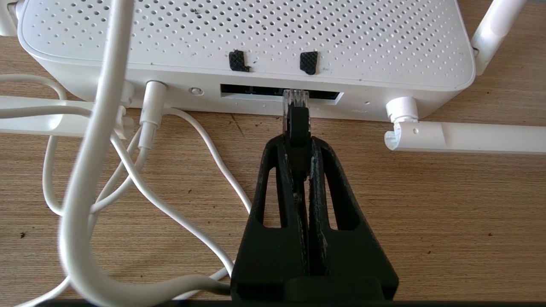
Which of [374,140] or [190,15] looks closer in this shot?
[190,15]

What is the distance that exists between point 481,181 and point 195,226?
0.157m

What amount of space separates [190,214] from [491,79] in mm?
208

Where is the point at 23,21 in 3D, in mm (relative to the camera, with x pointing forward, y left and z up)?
(115, 105, 58)

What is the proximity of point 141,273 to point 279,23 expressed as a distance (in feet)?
0.424

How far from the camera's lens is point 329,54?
127 mm

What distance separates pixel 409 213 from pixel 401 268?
0.028 m

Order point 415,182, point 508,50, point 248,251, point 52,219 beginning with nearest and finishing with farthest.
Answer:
point 248,251, point 52,219, point 415,182, point 508,50

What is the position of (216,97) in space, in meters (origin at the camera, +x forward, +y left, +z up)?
(0.136, 0.027, 0.030)

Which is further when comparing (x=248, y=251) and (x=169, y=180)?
(x=169, y=180)

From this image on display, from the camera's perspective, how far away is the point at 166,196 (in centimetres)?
13.1

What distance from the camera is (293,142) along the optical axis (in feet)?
0.383

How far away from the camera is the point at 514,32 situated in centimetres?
19.9

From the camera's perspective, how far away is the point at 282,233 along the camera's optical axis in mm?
79

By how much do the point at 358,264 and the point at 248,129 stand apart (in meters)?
0.095

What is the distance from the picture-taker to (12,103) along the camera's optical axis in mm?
112

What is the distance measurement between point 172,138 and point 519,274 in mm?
188

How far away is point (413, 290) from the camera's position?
128 mm

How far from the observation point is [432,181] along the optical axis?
149 mm

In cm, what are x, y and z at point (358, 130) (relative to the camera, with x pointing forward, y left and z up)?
(15.5, -5.0, 1.6)

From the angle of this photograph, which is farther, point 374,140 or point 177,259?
point 374,140

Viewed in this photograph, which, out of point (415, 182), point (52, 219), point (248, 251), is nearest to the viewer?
point (248, 251)

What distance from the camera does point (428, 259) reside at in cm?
13.4
